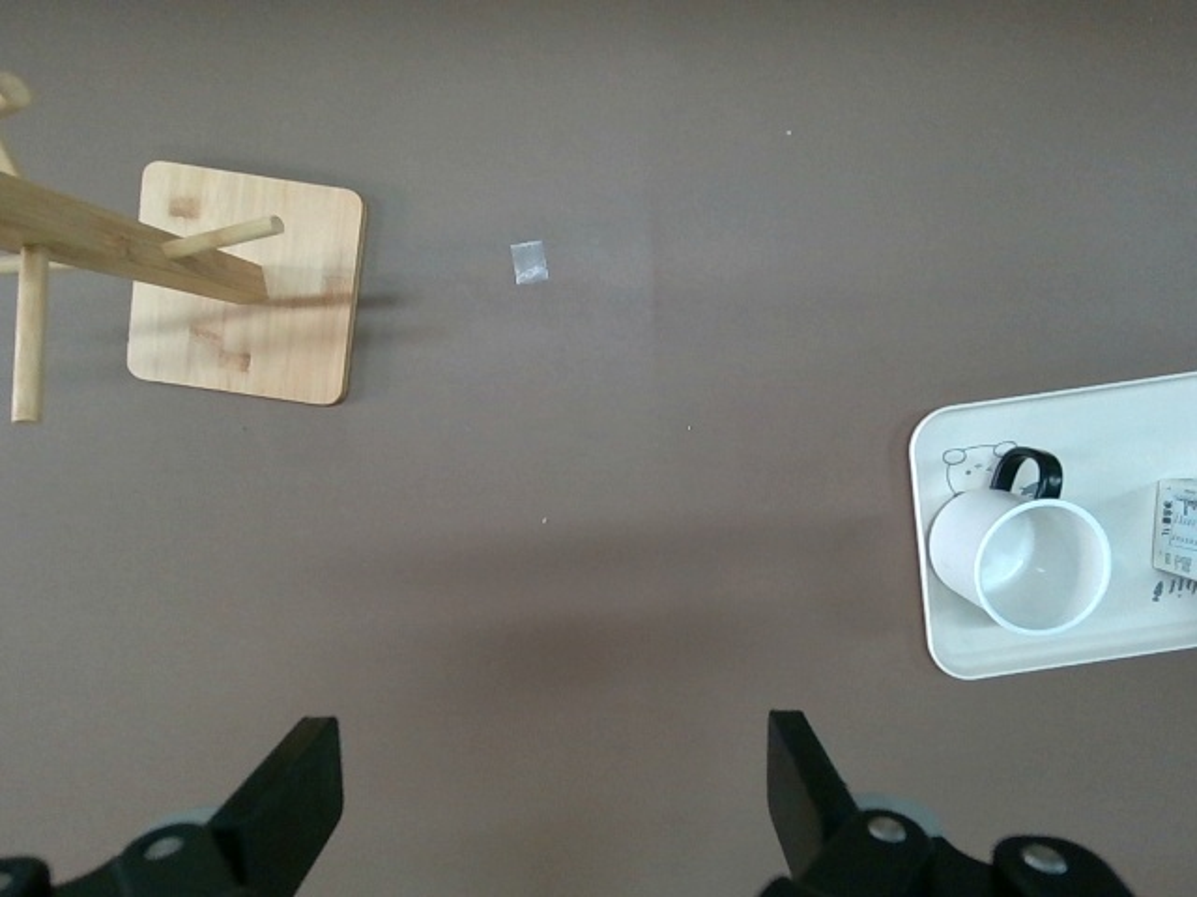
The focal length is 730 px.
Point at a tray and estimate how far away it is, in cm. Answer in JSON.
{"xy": [1124, 438], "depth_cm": 57.0}
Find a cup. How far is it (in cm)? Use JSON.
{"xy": [1023, 555], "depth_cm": 57.8}
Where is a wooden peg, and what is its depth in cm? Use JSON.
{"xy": [34, 260], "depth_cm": 29.8}
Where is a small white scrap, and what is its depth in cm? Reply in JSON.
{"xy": [530, 262], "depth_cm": 55.1}
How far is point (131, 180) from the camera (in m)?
0.540
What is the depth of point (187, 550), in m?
0.564
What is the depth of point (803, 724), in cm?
14.1
